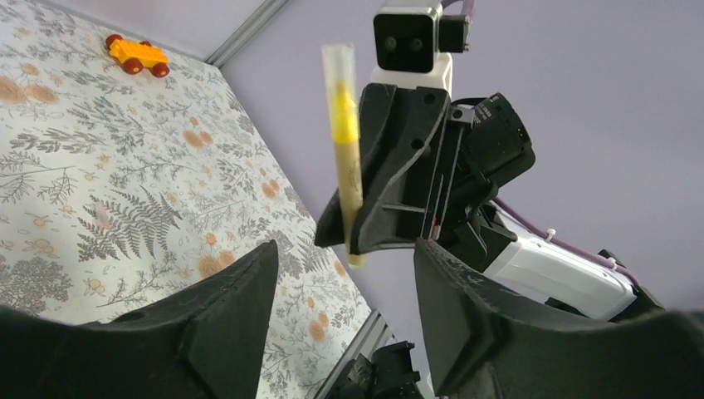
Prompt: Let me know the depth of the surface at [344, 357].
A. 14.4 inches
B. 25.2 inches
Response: B

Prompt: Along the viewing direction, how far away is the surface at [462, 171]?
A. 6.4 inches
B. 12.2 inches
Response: B

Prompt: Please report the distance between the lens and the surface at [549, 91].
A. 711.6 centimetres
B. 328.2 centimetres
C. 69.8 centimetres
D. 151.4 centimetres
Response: C

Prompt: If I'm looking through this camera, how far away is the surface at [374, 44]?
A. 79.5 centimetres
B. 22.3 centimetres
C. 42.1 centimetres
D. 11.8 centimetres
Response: A

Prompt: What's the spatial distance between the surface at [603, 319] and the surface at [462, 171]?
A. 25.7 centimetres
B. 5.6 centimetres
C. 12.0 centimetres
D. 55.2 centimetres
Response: A

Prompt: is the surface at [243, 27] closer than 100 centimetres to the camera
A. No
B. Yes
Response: B

